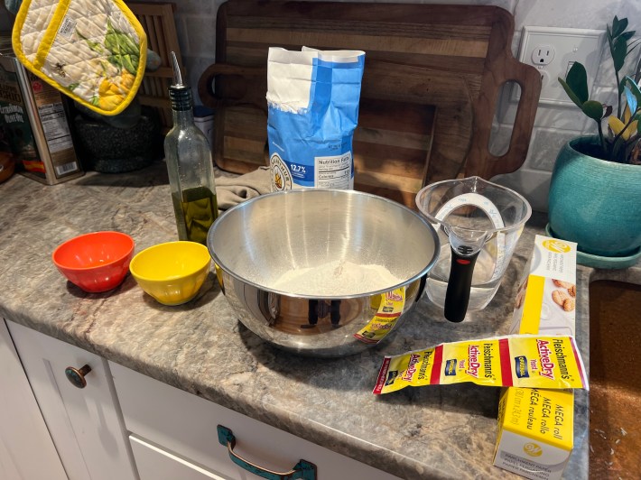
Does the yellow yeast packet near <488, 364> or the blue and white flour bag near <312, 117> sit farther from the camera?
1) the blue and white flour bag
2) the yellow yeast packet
1
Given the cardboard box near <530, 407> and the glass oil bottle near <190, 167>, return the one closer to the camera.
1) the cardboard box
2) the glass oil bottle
1
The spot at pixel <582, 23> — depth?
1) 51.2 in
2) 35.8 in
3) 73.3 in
2
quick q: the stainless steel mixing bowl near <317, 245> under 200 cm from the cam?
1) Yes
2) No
1
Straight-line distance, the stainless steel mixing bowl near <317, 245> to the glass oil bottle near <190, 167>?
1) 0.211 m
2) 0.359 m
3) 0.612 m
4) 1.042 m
1
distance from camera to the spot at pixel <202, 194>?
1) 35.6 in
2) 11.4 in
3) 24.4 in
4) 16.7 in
1
